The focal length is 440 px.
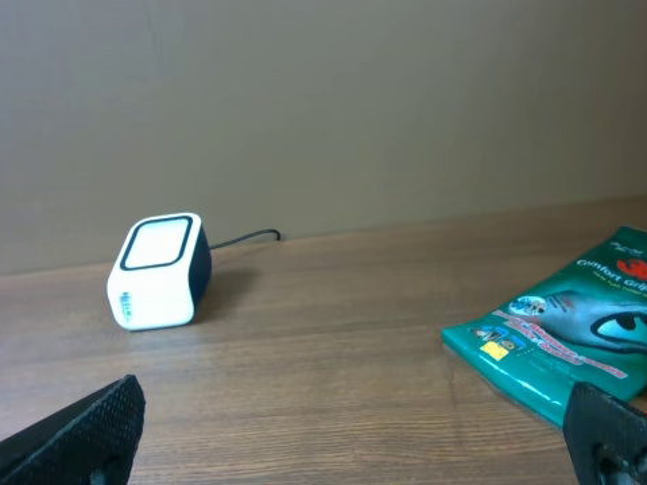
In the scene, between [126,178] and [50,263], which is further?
[50,263]

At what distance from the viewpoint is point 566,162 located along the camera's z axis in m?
0.577

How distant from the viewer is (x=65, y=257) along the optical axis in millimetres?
683

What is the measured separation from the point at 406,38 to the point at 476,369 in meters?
0.395

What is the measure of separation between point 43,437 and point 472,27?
57.5 cm

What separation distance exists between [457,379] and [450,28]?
0.409 m

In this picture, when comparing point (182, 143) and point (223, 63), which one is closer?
point (223, 63)

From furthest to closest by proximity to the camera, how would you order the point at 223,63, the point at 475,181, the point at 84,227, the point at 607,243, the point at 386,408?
1. the point at 84,227
2. the point at 475,181
3. the point at 223,63
4. the point at 607,243
5. the point at 386,408

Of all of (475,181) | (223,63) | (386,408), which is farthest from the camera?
(475,181)

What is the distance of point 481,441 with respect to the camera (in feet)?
0.950

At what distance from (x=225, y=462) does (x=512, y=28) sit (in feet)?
1.800

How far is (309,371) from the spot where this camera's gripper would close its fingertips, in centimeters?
30.0

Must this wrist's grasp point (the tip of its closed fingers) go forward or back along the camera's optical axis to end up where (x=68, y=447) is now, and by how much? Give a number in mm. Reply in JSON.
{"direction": "back", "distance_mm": 21}

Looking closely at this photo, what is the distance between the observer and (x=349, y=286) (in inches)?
19.70

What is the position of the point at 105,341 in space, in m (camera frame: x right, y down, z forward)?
(-0.233, 0.107, 0.486)

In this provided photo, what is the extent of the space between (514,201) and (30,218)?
0.696 meters

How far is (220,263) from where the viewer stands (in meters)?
0.609

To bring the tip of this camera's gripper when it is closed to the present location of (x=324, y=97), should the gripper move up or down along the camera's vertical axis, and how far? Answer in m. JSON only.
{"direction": "up", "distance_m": 0.220}

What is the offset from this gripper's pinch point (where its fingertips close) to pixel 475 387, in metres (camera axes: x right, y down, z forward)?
(0.112, 0.079, 0.238)

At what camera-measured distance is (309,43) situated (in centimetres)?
53.4

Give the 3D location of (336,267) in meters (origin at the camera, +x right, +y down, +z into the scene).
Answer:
(0.017, 0.031, 0.545)

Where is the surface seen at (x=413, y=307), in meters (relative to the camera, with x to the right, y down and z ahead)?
(0.092, 0.067, 0.441)

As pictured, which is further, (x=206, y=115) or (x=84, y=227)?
(x=84, y=227)

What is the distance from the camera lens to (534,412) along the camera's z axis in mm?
301

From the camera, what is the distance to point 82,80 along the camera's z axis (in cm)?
56.8

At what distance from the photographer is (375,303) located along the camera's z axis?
458 mm

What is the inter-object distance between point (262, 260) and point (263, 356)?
0.200 meters
